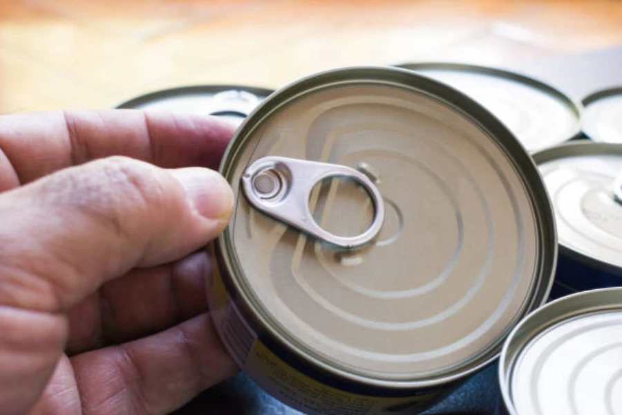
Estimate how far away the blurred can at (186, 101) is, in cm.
32.4
